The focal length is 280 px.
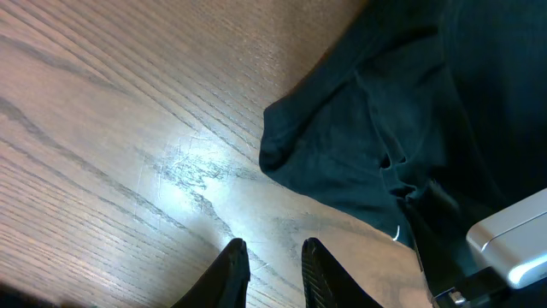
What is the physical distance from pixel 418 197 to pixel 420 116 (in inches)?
2.46

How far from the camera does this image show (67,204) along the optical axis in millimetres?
221

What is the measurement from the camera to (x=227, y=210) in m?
0.226

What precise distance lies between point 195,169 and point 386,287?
0.645 ft

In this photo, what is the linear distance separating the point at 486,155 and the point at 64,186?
1.096ft

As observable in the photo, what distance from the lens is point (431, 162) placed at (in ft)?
0.704

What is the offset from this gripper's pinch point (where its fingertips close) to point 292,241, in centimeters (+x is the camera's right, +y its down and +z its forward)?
(1.5, 4.0, 13.9)

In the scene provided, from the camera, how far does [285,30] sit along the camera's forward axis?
7.72 inches

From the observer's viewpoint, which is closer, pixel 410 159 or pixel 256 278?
pixel 410 159

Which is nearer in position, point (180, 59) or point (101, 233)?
point (180, 59)

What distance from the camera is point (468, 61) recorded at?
20.2 centimetres

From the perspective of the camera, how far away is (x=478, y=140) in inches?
8.43

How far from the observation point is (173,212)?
0.225 metres

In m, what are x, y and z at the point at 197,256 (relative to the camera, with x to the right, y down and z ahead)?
(-0.067, 0.086, 0.235)

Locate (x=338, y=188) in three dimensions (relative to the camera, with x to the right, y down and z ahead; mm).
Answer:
(50, 27, 221)

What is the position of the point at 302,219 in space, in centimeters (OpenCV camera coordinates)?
(2.3, 5.4, 22.9)

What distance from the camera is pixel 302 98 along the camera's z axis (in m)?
0.205

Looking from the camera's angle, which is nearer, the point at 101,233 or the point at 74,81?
the point at 74,81

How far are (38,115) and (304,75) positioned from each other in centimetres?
20.1

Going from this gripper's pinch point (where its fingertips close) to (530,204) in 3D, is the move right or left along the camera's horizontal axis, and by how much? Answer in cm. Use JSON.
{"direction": "right", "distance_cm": 9.7}

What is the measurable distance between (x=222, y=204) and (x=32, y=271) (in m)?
0.175

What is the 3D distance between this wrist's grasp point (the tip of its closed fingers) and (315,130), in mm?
130

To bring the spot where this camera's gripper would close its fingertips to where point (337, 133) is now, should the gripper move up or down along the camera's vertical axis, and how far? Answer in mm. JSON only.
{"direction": "up", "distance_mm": 49}

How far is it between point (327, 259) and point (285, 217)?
15.3 cm

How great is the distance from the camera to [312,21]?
0.195m
